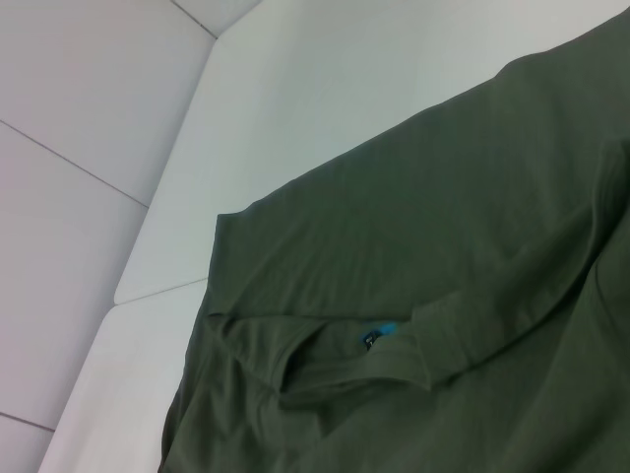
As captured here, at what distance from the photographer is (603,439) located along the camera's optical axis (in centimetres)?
30.7

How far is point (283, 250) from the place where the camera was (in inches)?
24.45

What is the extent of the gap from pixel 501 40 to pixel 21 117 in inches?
28.69

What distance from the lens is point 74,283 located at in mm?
936

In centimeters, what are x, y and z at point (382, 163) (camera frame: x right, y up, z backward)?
(5.9, 7.2, -56.9)

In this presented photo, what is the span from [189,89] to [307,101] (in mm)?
462

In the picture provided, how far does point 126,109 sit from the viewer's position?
1053mm

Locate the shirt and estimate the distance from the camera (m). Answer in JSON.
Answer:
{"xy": [443, 296], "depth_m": 0.432}

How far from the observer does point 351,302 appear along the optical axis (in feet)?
1.65

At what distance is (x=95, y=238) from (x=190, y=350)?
1.326ft

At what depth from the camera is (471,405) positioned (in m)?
0.37

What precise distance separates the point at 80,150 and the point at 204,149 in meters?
0.20

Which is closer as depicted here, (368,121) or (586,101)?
(586,101)

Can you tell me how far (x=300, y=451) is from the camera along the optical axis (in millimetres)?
461

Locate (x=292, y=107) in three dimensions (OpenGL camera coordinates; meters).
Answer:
(-0.037, 0.175, -0.799)

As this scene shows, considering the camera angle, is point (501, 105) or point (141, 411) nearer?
point (501, 105)

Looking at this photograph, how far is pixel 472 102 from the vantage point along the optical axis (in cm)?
51.9
